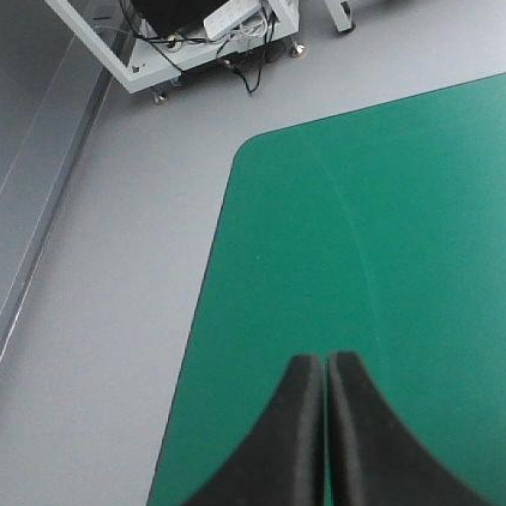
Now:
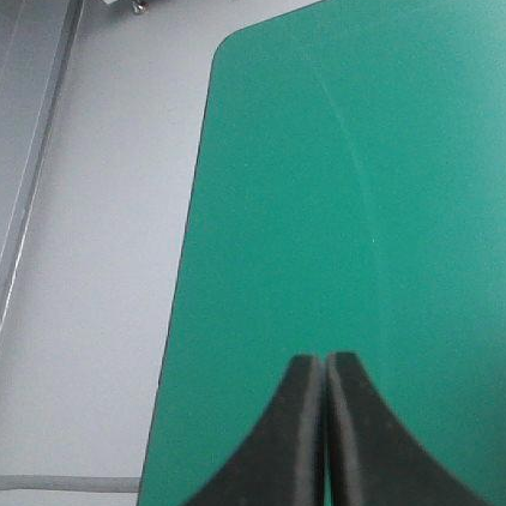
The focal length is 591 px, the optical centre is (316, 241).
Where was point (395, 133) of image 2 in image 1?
[402, 237]
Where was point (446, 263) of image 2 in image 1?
[447, 364]
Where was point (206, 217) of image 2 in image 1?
[216, 302]
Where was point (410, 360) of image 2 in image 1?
hidden
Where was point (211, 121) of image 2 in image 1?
[228, 212]
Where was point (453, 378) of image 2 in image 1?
hidden
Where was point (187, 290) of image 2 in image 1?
[190, 373]
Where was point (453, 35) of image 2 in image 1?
[460, 153]
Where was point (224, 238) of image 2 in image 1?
[232, 323]
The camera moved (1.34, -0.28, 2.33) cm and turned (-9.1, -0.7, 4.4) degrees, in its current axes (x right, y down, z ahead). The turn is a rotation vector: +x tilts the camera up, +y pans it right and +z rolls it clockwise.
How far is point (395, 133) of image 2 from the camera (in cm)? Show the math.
In image 1: (402, 237)
Lens distortion: small
Corrected for the turn = (402, 237) rotated by (9.1, 0.7, -4.4) degrees = (407, 135)
Shift in x = 407 - 395 = 12 px
Pixels from centre = 407 - 316 = 91 px
Depth = (focal length * move right - pixels from centre * move ahead) / shift = (591 * 1.34 - 91 * 2.33) / 12 = (791.94 - 212.03) / 12 = 579.91 / 12 = 48.3 cm
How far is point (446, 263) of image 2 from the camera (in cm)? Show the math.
In image 1: (447, 364)
Lens distortion: small
Corrected for the turn = (447, 364) rotated by (9.1, 0.7, -4.4) degrees = (457, 258)
Shift in x = 457 - 446 = 11 px
Pixels from centre = 457 - 316 = 141 px
Depth = (focal length * move right - pixels from centre * move ahead) / shift = (591 * 1.34 - 141 * 2.33) / 11 = (791.94 - 328.53) / 11 = 463.41 / 11 = 42.1 cm
